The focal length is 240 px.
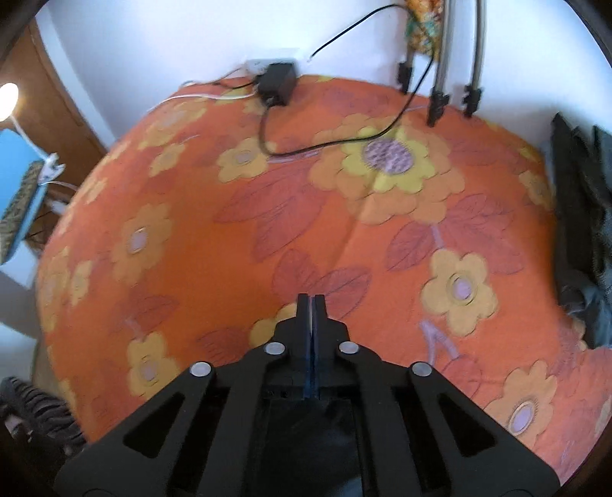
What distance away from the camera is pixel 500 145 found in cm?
22.2

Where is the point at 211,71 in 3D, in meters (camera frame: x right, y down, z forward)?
(-0.227, -0.404, 0.418)

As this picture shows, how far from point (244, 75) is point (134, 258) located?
0.414m

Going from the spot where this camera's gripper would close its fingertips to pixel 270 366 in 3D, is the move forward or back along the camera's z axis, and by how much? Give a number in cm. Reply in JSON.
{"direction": "back", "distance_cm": 5.9}

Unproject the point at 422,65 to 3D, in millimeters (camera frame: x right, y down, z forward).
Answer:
(165, -254, 240)

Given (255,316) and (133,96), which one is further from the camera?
(133,96)

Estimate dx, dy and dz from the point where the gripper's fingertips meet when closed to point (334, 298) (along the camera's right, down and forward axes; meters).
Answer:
(0.018, 0.003, 0.037)

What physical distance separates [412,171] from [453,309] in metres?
0.136

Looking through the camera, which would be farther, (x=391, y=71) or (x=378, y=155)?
(x=391, y=71)

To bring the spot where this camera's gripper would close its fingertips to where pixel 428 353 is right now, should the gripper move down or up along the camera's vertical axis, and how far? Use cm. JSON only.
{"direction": "down", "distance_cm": 4.1}

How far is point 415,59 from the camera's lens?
235mm

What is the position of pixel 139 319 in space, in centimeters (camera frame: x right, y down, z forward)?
(-16.1, 7.4, 17.5)

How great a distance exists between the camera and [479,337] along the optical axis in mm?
133

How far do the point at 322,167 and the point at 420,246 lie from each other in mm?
120

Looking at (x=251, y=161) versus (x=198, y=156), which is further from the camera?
(x=198, y=156)

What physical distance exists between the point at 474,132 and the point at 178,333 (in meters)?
0.408

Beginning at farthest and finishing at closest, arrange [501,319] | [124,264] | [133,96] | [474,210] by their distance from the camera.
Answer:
[133,96] > [124,264] > [474,210] > [501,319]

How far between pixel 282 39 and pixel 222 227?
1.160 feet

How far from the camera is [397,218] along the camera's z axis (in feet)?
0.621

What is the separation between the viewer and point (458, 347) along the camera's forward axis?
0.134 metres

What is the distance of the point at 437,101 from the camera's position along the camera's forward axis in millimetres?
209

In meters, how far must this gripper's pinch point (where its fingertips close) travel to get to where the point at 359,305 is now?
0.048

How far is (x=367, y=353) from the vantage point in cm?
7.5

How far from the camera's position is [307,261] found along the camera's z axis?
0.182 metres

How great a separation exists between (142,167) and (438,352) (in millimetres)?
435

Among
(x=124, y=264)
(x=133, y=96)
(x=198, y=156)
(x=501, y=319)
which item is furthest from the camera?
(x=133, y=96)

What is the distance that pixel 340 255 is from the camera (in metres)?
0.181
